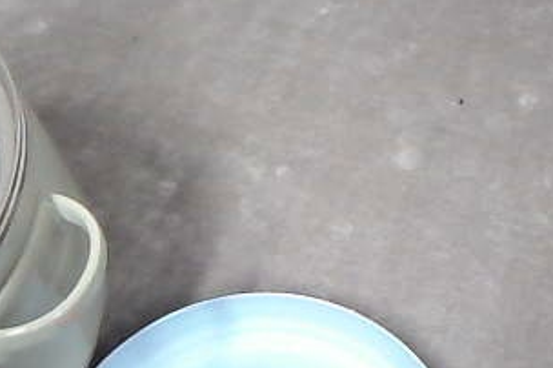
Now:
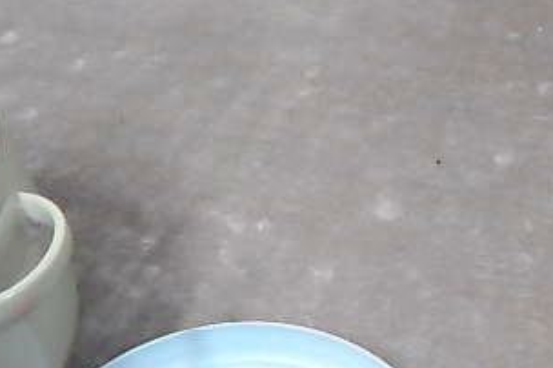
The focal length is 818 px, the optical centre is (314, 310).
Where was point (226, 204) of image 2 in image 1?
[245, 145]
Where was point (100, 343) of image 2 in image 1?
[127, 297]
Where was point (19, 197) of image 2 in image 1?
[52, 199]
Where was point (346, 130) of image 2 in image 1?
[367, 59]
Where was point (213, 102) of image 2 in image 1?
[229, 19]
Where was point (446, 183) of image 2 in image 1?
[468, 127]
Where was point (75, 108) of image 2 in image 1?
[85, 21]
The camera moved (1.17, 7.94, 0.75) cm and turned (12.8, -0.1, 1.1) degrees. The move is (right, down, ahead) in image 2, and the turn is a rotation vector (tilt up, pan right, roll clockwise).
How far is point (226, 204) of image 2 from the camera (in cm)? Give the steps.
Match in image 1: (245, 145)
Lens distortion: small
Without the rotation = (245, 145) rotated by (-12.8, 0.1, -1.1) degrees = (246, 331)
Disparity in y = 331 - 204 = 127 px
Pixels from centre = 331 - 310 = 21 px
Depth = (focal length · move down - pixels from centre · move ahead) / disparity = (818 · 7.94 - 21 · 0.75) / 127 = (6494.92 - 15.75) / 127 = 6479.17 / 127 = 51.0 cm
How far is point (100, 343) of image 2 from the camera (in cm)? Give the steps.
Match in image 1: (127, 297)
Lens distortion: small
Without the rotation = (127, 297) rotated by (-12.8, 0.1, -1.1) degrees = (126, 486)
Disparity in y = 486 - 343 = 143 px
Pixels from centre = 486 - 310 = 176 px
Depth = (focal length · move down - pixels from centre · move ahead) / disparity = (818 · 7.94 - 176 · 0.75) / 143 = (6494.92 - 132) / 143 = 6362.92 / 143 = 44.5 cm
